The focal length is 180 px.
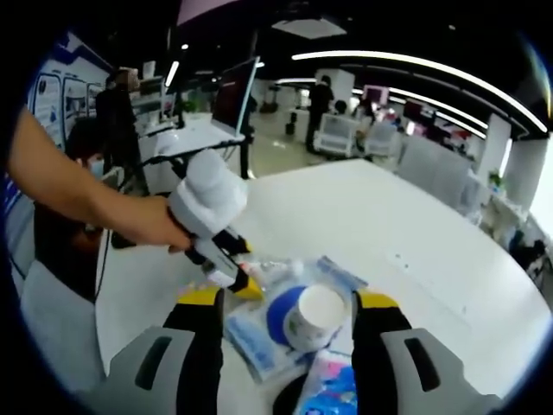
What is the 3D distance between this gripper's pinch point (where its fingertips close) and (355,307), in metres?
0.051

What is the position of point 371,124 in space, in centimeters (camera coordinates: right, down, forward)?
(127.7, -126.6, 226.0)

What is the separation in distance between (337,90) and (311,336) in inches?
226.06

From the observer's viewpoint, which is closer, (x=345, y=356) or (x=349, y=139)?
(x=345, y=356)

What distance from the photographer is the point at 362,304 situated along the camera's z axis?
0.078 m

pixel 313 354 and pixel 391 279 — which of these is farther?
pixel 391 279

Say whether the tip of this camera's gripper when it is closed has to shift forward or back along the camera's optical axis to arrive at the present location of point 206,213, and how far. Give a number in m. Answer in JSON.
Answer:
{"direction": "forward", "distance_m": 0.033}

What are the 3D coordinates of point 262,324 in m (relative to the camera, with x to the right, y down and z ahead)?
(-0.031, 0.158, 0.217)

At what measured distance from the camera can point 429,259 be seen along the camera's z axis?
335mm

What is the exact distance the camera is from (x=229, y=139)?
1.503 feet

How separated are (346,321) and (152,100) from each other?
499.1cm

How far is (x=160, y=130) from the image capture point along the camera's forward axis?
1.063 metres

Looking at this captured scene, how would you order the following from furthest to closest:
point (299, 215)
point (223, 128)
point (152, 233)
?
point (223, 128)
point (299, 215)
point (152, 233)

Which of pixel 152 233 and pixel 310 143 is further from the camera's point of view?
pixel 310 143

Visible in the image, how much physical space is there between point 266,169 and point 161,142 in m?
2.247

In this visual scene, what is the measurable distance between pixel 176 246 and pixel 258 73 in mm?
5763

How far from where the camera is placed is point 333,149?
245.6 cm

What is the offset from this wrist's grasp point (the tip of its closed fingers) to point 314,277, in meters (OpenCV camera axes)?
(0.037, 0.056, 0.162)

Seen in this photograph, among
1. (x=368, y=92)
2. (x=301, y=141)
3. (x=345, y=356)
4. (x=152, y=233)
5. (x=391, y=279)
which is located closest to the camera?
(x=152, y=233)

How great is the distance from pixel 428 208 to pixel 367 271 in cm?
47.5

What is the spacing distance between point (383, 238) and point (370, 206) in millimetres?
146

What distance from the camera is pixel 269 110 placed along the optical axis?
15.420ft

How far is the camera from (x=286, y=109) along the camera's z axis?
4.568 metres

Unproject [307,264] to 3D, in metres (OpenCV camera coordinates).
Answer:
(0.041, 0.098, 0.324)

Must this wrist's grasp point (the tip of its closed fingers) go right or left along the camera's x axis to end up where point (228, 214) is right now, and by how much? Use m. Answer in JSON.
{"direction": "left", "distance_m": 0.067}

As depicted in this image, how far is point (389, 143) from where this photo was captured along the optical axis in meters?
2.417

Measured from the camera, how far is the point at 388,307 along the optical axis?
7.2 centimetres
